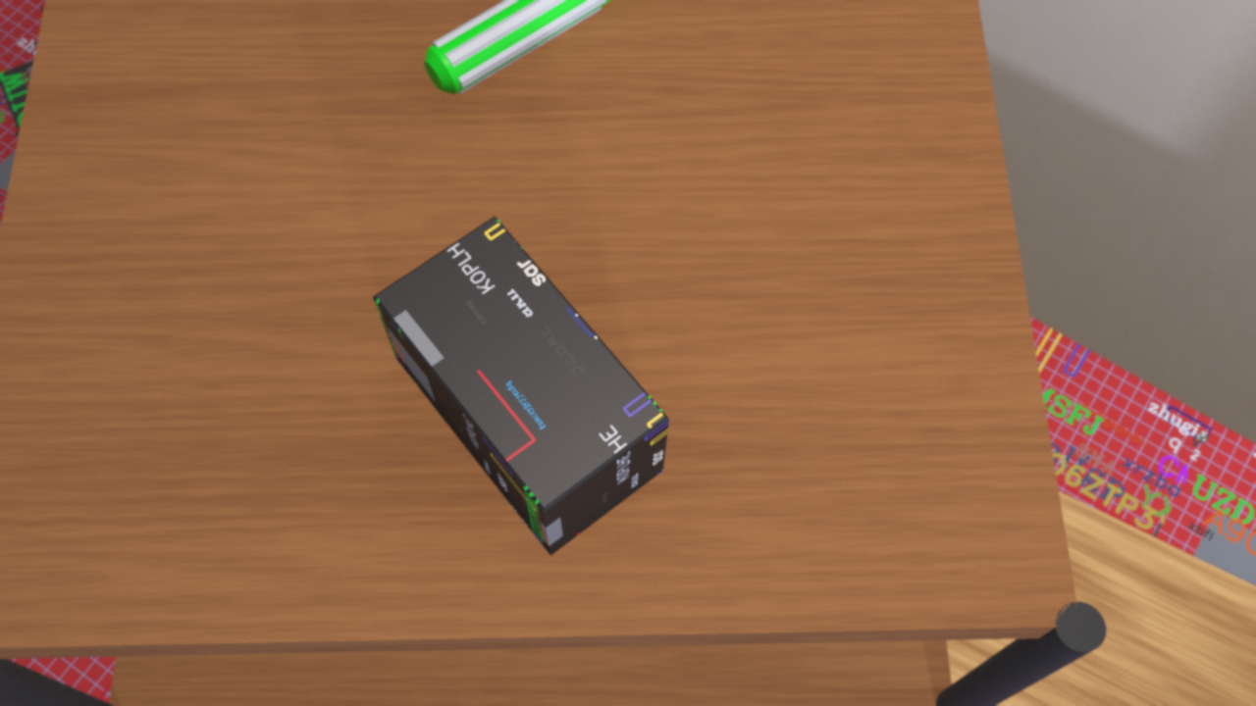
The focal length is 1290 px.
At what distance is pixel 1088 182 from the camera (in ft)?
3.536

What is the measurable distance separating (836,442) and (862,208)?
79 mm

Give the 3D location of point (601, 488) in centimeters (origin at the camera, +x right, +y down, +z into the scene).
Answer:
(-0.7, 3.6, 33.8)

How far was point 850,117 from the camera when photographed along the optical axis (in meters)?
0.418

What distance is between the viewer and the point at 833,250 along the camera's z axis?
399 mm

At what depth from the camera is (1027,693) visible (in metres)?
0.639

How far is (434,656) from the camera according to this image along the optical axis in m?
0.488

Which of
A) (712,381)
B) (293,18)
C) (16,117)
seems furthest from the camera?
(16,117)

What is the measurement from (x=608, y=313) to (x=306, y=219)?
9.9 cm

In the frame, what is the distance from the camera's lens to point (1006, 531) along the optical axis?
0.363 meters

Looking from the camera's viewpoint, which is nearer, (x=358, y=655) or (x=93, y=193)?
(x=93, y=193)

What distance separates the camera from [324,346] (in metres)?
0.383

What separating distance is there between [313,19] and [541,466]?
0.643ft

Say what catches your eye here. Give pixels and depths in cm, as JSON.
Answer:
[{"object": "box", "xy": [524, 383], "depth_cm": 33.3}]

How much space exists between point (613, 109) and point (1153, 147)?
28.29 inches

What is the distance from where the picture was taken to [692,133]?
0.415 meters

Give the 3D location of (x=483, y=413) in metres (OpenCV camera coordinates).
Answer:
(-0.037, 0.015, 0.329)

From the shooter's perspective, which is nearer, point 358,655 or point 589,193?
point 589,193
